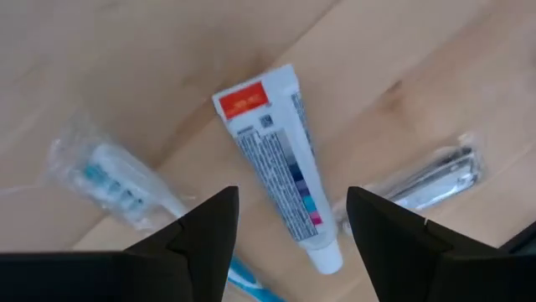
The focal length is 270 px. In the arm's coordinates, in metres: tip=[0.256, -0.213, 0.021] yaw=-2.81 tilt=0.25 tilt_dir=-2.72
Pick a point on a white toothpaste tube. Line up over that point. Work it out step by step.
White toothpaste tube: pixel (280, 181)
Going straight down, the gripper lands at: (284, 185)
Offset right in the picture ≈ -0.001 m
Offset up in the picture ≈ 0.001 m
Picture right, in the arm's axes = (cos(yaw), sin(yaw)) = (cos(-2.81), sin(-2.81)) = (-0.946, -0.326)
Picture up, in the arm's axes = (-sin(yaw), cos(yaw)) = (0.326, -0.946)
Move = offset right · picture right + offset up · picture up = -0.001 · (-0.946, -0.326) + 0.001 · (0.326, -0.946) = (0.001, -0.001) m
Target = tip + move = (0.256, -0.213) + (0.001, -0.001) = (0.257, -0.214) m
Distance to move = √(0.001² + (-0.001)²) = 0.001 m
Already lined up (within 0.02 m)? 0.001 < 0.02, so yes
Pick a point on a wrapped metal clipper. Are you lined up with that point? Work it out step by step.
Wrapped metal clipper: pixel (435, 171)
Going straight down, the gripper lands at: (284, 185)
Offset right in the picture ≈ 0.085 m
Offset up in the picture ≈ -0.003 m
Picture right, in the arm's axes = (cos(yaw), sin(yaw)) = (cos(-2.81), sin(-2.81)) = (-0.946, -0.326)
Picture up, in the arm's axes = (-sin(yaw), cos(yaw)) = (0.326, -0.946)
Move = offset right · picture right + offset up · picture up = 0.085 · (-0.946, -0.326) + (-0.003) · (0.326, -0.946) = (-0.081, -0.025) m
Target = tip + move = (0.256, -0.213) + (-0.081, -0.025) = (0.175, -0.238) m
Distance to move = √((-0.081)² + (-0.025)²) = 0.085 m
Lined up (within 0.02 m)? 0.085 ≥ 0.02, so no
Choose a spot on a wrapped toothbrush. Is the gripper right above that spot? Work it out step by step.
Wrapped toothbrush: pixel (110, 181)
Going straight down, the gripper lands at: (284, 185)
Offset right in the picture ≈ -0.073 m
Offset up in the picture ≈ 0.006 m
Picture right, in the arm's axes = (cos(yaw), sin(yaw)) = (cos(-2.81), sin(-2.81)) = (-0.946, -0.326)
Picture up, in the arm's axes = (-sin(yaw), cos(yaw)) = (0.326, -0.946)
Move = offset right · picture right + offset up · picture up = -0.073 · (-0.946, -0.326) + 0.006 · (0.326, -0.946) = (0.071, 0.018) m
Target = tip + move = (0.256, -0.213) + (0.071, 0.018) = (0.327, -0.195) m
Distance to move = √(0.071² + 0.018²) = 0.073 m
Lined up (within 0.02 m)? 0.073 ≥ 0.02, so no
